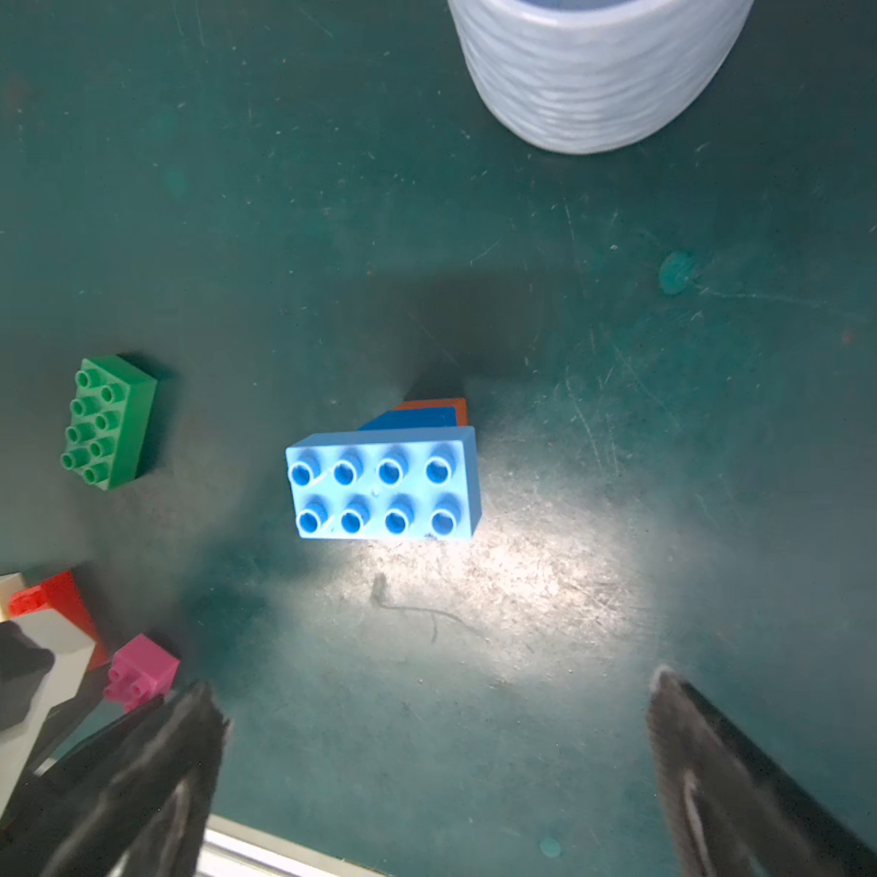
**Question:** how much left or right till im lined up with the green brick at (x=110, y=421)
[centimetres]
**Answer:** To line the gripper up with the green brick at (x=110, y=421), it needs to move 17.6 centimetres left.

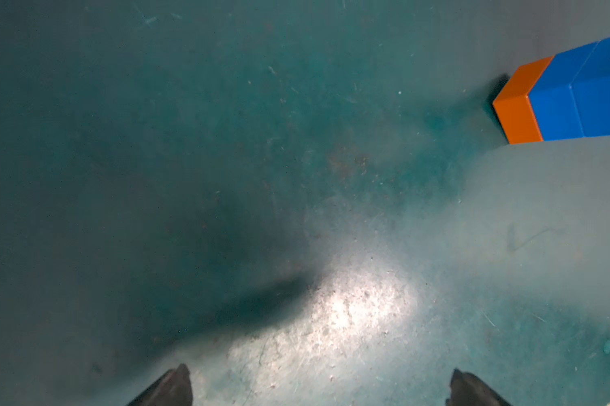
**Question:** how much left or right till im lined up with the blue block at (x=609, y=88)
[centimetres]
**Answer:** To line the gripper up with the blue block at (x=609, y=88), it needs to move 12.0 centimetres right.

